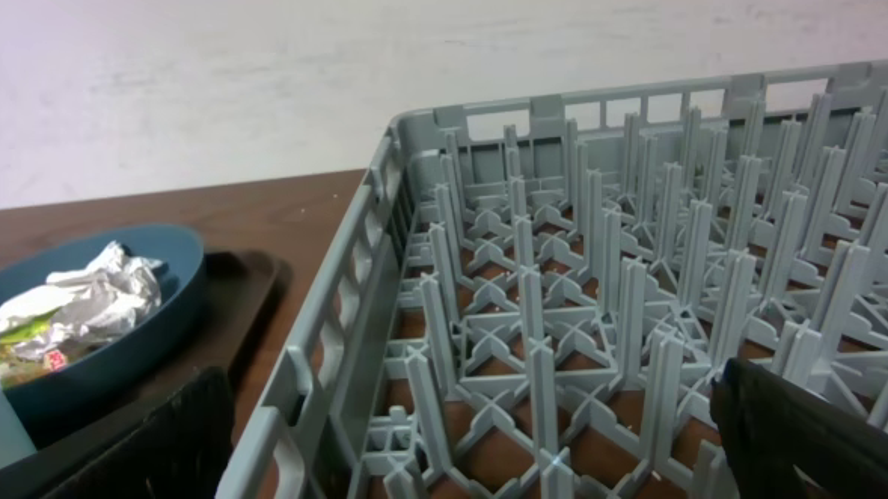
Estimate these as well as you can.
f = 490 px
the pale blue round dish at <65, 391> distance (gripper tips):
33 cm
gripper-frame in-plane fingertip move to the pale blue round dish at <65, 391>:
left: 25 cm, then down: 15 cm
